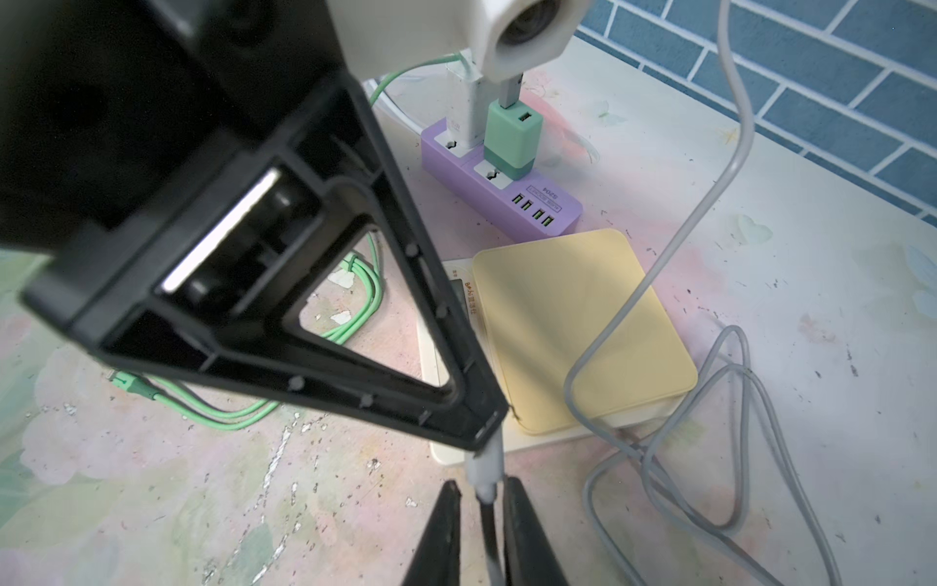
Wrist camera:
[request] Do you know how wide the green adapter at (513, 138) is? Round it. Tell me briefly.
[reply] Roughly 5 cm.
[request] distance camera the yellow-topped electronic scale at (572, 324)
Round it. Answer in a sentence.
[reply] I'd estimate 22 cm.
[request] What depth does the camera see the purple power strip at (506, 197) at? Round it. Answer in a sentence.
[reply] The purple power strip at (506, 197) sits about 28 cm away.
